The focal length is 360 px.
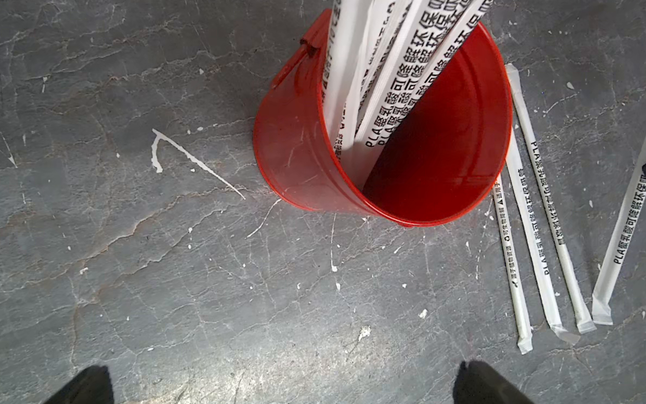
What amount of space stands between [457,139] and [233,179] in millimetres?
134

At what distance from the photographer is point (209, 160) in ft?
0.74

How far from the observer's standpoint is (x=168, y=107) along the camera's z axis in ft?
0.71

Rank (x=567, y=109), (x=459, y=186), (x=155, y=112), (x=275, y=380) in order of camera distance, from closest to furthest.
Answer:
1. (x=459, y=186)
2. (x=155, y=112)
3. (x=275, y=380)
4. (x=567, y=109)

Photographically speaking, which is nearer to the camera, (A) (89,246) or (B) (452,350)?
(A) (89,246)

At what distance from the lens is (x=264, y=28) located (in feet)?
0.79

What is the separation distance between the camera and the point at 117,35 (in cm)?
20.3

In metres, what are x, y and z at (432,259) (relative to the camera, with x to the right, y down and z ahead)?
(0.083, 0.041, 0.298)

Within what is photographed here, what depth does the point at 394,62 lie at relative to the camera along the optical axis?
129mm

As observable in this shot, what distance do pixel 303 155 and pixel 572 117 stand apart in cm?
31.2

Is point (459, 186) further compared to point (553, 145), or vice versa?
point (553, 145)

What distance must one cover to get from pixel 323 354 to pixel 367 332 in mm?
37

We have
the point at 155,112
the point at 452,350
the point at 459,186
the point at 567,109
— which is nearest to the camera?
the point at 459,186

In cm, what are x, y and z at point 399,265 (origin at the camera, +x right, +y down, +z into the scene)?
(5.6, 4.4, 28.6)

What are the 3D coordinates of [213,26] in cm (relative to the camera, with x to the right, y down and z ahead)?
(-7.2, -10.7, 22.6)

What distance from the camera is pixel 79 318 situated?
0.652 ft

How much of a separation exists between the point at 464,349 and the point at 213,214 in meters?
0.23

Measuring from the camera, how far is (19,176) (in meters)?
0.18

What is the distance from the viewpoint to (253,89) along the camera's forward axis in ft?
0.78

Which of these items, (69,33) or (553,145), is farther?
(553,145)

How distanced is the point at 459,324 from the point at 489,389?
0.23 meters

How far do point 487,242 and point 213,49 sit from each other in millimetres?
258

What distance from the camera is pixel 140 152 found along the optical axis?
0.688 ft
